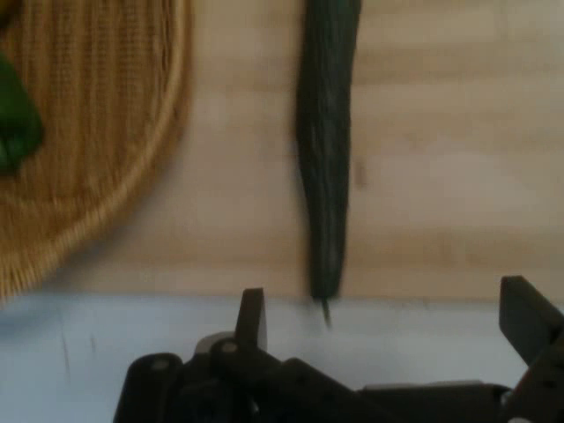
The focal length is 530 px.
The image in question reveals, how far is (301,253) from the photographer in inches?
13.97

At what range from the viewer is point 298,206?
0.359 metres

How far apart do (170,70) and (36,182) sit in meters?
0.125

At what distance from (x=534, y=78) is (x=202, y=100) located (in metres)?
0.220

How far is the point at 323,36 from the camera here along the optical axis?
34.5 centimetres

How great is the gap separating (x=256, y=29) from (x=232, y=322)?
205mm

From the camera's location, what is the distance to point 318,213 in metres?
0.335

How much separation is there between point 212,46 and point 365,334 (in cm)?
22.6

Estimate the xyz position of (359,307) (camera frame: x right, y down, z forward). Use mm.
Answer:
(50, 63, 344)

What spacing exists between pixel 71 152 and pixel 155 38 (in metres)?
0.100

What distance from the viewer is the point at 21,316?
1.269 ft

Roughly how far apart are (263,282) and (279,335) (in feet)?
0.119

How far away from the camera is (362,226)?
0.349 meters

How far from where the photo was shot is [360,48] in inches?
14.32

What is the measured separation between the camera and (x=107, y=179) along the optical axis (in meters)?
0.375

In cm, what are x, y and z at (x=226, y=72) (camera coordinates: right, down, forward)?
(-4.0, -9.8, 38.0)

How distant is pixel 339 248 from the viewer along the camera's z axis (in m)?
0.333

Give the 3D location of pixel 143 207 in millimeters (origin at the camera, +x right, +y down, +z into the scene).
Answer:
(-99, -2, 379)
